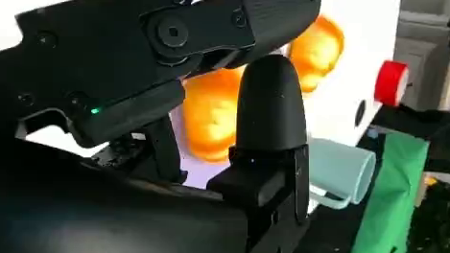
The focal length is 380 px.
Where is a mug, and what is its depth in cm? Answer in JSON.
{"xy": [341, 167], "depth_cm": 52.4}
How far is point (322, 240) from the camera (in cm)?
95.6
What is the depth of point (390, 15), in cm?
75.9
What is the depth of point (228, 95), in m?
0.29
